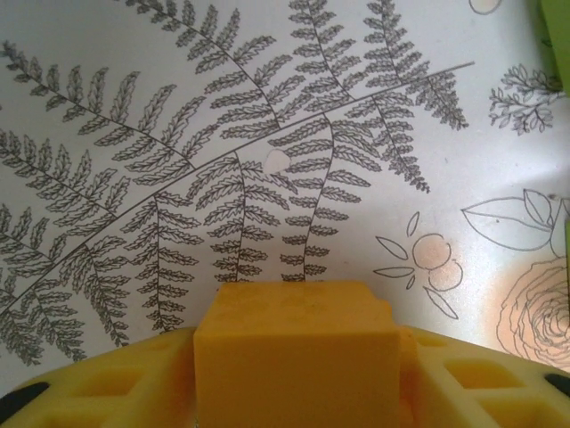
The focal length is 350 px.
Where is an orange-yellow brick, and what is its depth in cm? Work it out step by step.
Position in the image: (299, 356)
Opposite edges: (195, 354), (398, 354)
Apparent span = 398 - 195 = 203 px
Real span ≈ 3.9 cm
Distance = focal length × real span / apparent span = 350 × 3.9 / 203 = 6.7 cm
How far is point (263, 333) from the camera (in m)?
0.066
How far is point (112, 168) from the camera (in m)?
0.091
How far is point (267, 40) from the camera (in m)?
0.088
